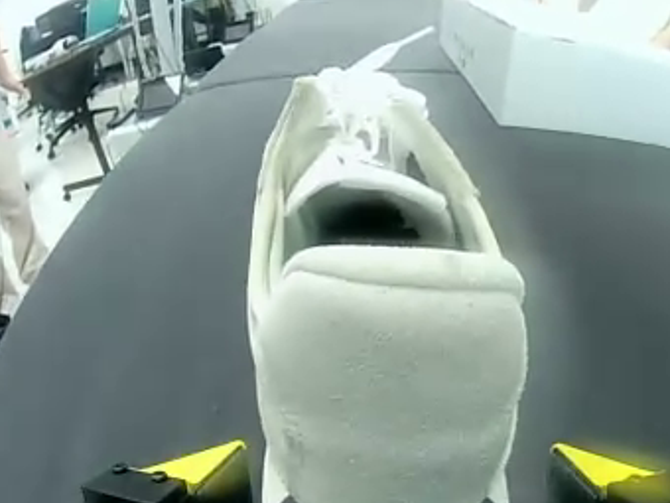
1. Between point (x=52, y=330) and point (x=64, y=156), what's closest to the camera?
Point (x=52, y=330) sits closer.
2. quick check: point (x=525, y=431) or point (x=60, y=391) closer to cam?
It looks like point (x=525, y=431) is nearer.
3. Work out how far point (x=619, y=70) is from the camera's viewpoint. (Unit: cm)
Estimated at 31.1cm.
